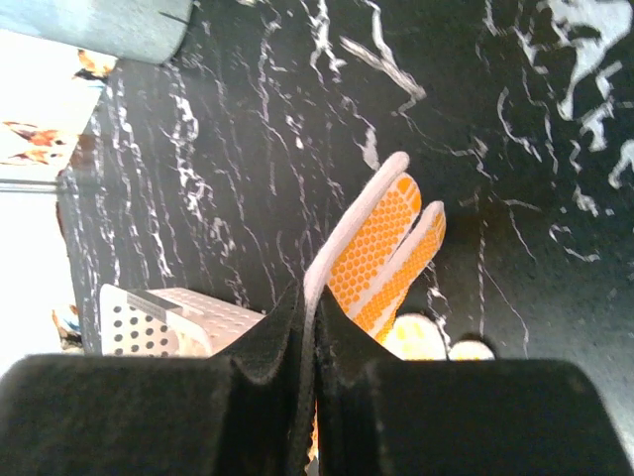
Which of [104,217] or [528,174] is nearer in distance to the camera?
[528,174]

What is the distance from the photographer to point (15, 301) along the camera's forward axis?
733 mm

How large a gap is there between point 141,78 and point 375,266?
470 millimetres

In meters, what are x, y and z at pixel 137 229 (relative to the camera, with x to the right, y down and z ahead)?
(-0.243, -0.017, 0.522)

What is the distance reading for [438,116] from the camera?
0.221 meters

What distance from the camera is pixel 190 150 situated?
41.4 cm

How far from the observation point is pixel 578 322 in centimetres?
17.9

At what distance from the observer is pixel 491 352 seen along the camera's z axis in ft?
0.674

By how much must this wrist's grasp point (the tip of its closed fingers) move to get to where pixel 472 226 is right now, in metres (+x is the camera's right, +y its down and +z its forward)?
(0.087, -0.028, 0.062)

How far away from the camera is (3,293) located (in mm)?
724

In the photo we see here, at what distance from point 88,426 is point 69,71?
71.6 centimetres

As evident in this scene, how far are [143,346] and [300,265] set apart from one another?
0.730 feet

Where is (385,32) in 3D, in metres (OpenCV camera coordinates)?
(0.043, -0.132, 0.242)

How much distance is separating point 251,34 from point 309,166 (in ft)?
0.455

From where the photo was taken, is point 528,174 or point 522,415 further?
point 528,174

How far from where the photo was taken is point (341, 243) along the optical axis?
0.463 feet

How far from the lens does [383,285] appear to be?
6.32 inches

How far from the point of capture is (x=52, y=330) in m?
0.757

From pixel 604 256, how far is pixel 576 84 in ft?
0.258

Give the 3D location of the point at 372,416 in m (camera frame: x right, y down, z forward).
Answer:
(0.004, 0.014, 0.030)

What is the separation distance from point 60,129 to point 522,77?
0.773 metres

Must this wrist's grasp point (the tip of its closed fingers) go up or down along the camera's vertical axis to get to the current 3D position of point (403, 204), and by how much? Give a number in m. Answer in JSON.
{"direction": "up", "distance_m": 0.035}

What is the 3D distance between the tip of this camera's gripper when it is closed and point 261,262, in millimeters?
196

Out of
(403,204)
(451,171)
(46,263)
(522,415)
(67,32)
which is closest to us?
(522,415)

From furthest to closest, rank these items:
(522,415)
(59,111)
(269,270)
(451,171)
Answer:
(59,111)
(269,270)
(451,171)
(522,415)

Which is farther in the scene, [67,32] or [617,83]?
[67,32]

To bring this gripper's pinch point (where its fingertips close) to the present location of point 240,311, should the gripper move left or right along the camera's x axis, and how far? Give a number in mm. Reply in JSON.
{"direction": "left", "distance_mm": 64}
